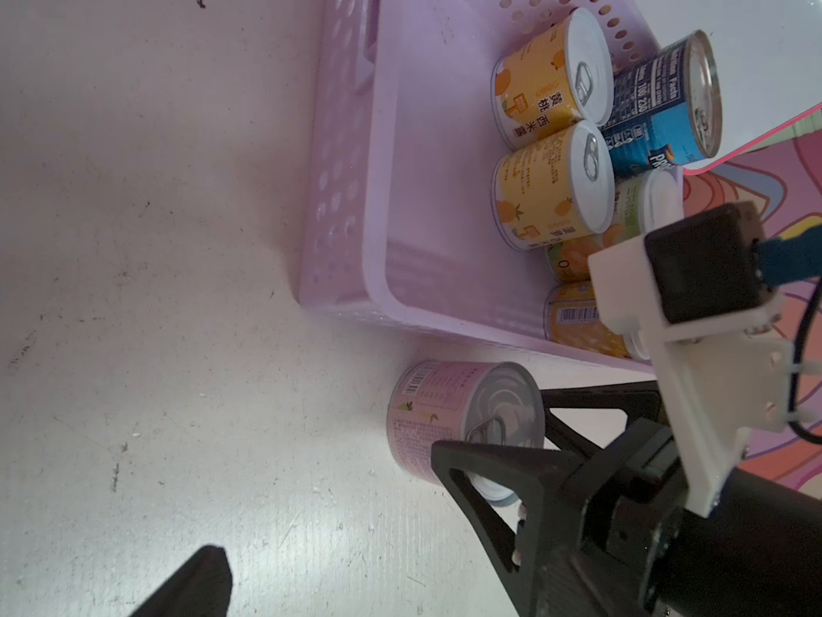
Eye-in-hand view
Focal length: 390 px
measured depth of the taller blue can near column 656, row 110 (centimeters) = 29
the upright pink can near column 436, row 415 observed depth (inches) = 8
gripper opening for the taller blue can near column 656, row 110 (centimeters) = 9
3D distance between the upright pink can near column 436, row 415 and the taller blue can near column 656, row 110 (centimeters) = 27
